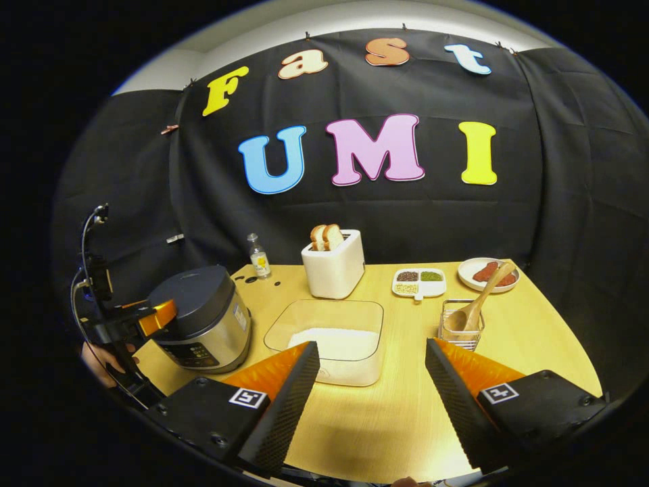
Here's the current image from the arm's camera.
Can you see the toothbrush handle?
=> No
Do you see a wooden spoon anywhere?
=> Yes
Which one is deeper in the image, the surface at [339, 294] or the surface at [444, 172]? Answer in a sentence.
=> Between the surface at [444, 172] and the surface at [339, 294], the more distant from the lens is the surface at [444, 172].
